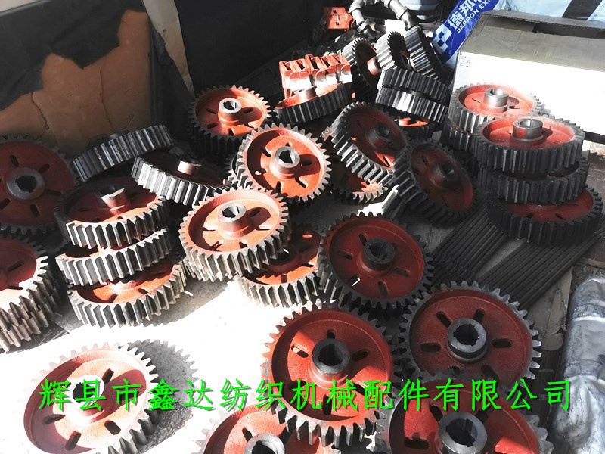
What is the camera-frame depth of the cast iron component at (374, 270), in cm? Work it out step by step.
Opposite edges: (316, 264), (431, 264)
Physical span parallel to the image plane ≈ 22.4 cm
Span in the image = 431 − 316 = 115 px
Focal length ≈ 470 px
Distance = focal length × physical span ÷ span in the image = 470 × 22.4 ÷ 115 = 91.5 cm
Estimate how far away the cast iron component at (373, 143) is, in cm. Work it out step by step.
Opposite edges: (334, 120), (397, 158)
Physical span parallel to the image plane ≈ 18.5 cm
Span in the image = √((397 − 334)² + (158 − 120)²) = 74 px
Distance = focal length × physical span ÷ span in the image = 470 × 18.5 ÷ 74 = 117.5 cm
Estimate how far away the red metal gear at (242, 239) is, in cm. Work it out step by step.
Opposite edges: (179, 232), (291, 232)
Physical span parallel to the image plane ≈ 23.4 cm
Span in the image = 291 − 179 = 112 px
Distance = focal length × physical span ÷ span in the image = 470 × 23.4 ÷ 112 = 98.2 cm
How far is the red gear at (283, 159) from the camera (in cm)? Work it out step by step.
Opposite edges: (235, 163), (330, 163)
Physical span parallel to the image plane ≈ 22.7 cm
Span in the image = 330 − 235 = 95 px
Distance = focal length × physical span ÷ span in the image = 470 × 22.7 ÷ 95 = 112.3 cm
